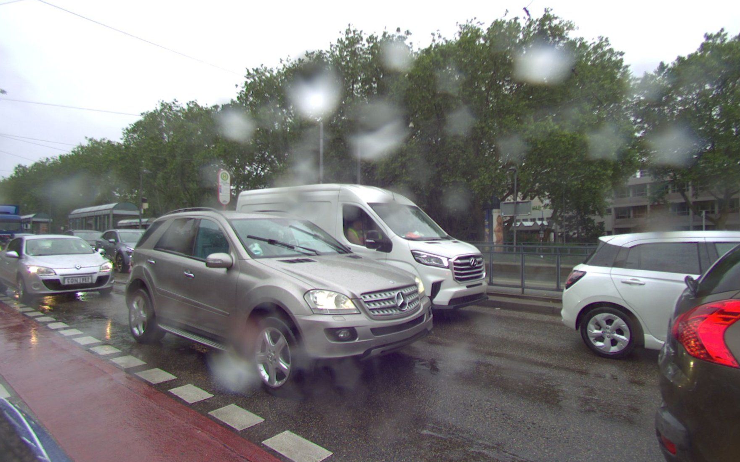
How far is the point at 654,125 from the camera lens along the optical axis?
4475 cm

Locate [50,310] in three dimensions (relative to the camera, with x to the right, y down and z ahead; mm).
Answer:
(-6620, 1611, 8638)

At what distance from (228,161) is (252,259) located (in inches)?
1634

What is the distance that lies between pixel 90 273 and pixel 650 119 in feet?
164

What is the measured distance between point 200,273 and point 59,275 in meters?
6.55

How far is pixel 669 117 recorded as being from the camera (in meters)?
42.7

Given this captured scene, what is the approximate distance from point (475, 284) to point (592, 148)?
26434mm

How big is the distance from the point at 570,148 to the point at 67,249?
3037 centimetres

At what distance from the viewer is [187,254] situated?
16.5ft

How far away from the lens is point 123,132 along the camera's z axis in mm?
70702

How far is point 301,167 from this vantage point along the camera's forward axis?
42627mm

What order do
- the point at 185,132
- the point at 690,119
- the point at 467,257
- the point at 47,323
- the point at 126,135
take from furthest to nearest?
the point at 126,135 > the point at 185,132 > the point at 690,119 > the point at 47,323 > the point at 467,257

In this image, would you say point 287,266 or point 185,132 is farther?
point 185,132

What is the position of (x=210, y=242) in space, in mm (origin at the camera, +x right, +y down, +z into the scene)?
(-1718, 116, 4498)

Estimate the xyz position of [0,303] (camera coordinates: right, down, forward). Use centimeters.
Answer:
(-800, 153, 901)

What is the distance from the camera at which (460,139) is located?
34188 mm

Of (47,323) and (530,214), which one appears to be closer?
(47,323)

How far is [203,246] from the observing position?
4.84m

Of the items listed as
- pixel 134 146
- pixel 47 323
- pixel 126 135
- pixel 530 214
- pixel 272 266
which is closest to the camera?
pixel 272 266

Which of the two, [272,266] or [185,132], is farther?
[185,132]

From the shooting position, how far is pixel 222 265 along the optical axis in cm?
428

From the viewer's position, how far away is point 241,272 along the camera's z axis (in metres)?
4.26

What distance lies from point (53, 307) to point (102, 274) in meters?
1.22
